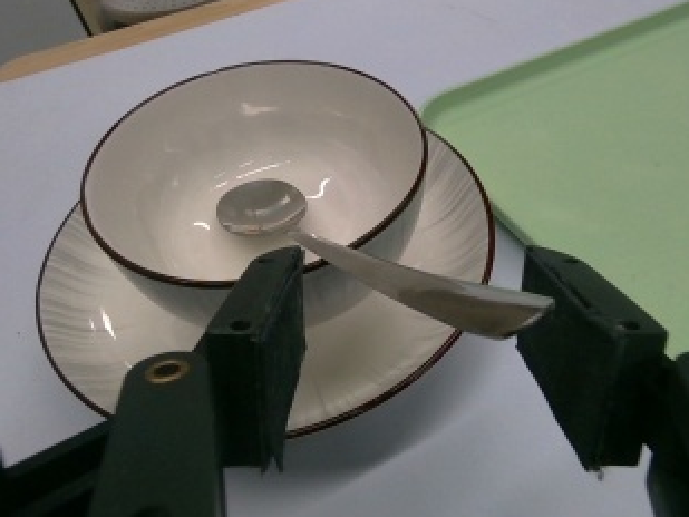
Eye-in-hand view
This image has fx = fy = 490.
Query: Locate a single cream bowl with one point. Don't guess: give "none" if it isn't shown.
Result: (253,172)
